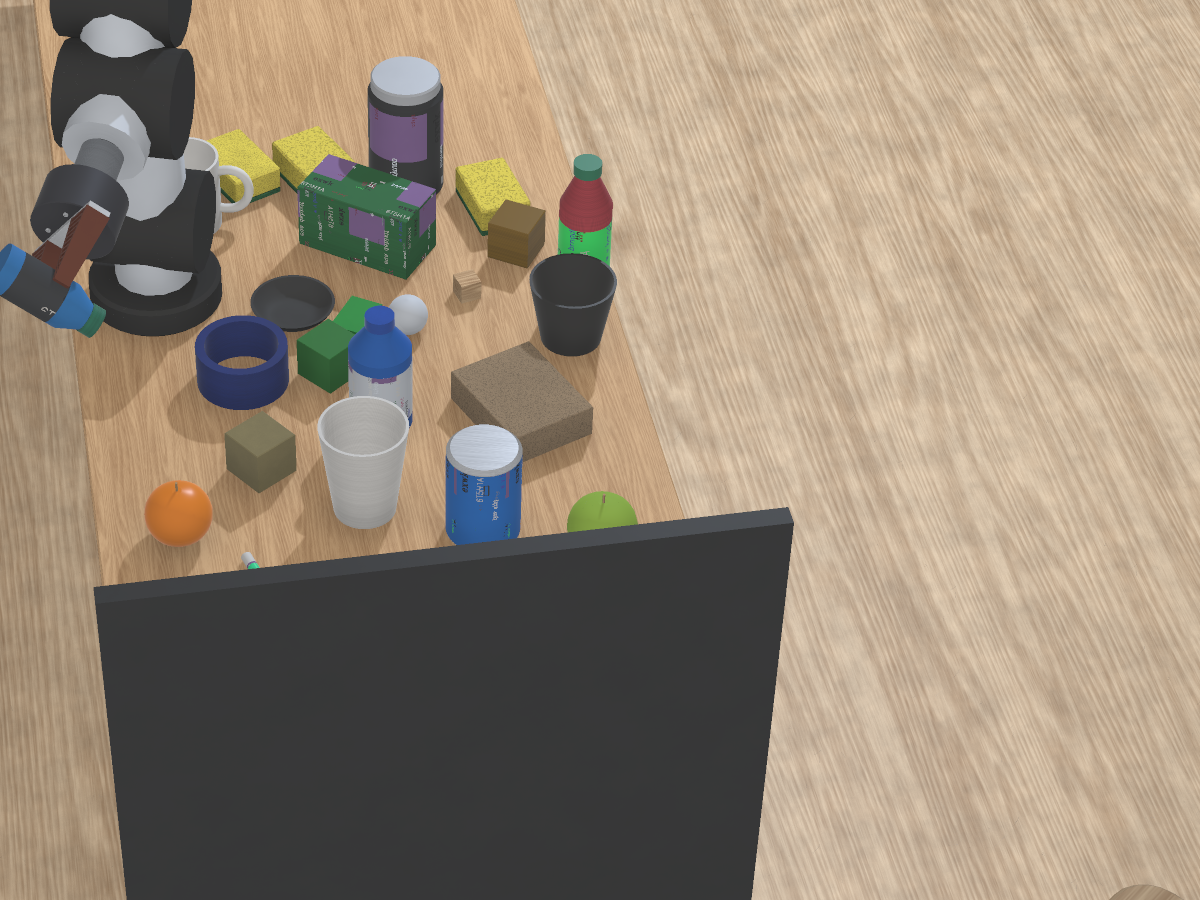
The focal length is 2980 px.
What's the 3D distance the sponge @ (248, 161) to the box @ (367, 216)? Roughly 0.20 metres.
is the camera less than 2 metres away from the spot at (295, 456) Nope.
How much further from the camera does the spot at (295, 28) appear to be than the bottle @ (46, 293)? Roughly 0.86 metres.
Find the distance between the cube @ (467, 286) and the camera. Roughly 3.19 metres.
Give me the range from the camera to the sponge @ (248, 161). Roughly 3.32 metres.
